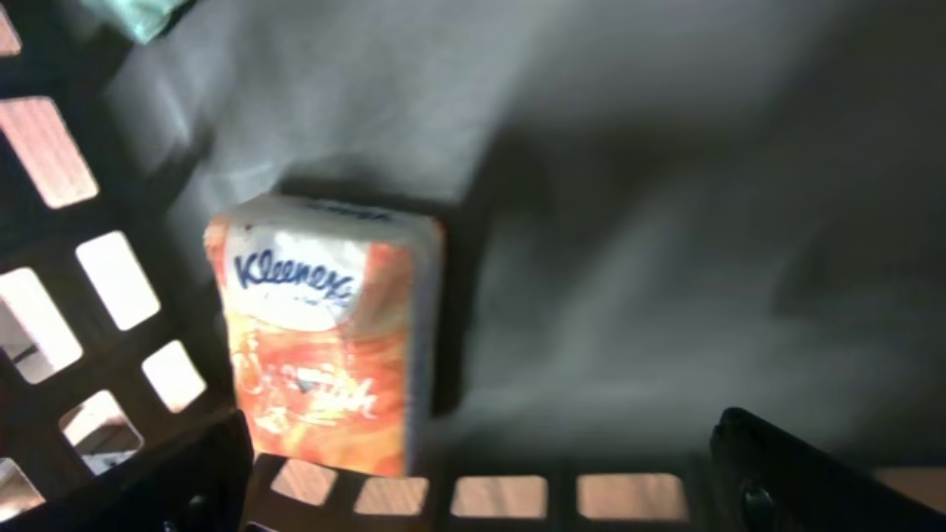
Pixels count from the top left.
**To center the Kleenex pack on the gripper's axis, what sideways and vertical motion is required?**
1.4 inches left and 0.3 inches up

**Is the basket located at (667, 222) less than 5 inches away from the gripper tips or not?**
Yes

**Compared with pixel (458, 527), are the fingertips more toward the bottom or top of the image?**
Top

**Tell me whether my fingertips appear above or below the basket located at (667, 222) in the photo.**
Below

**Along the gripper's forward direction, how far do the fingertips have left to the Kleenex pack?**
1.1 inches

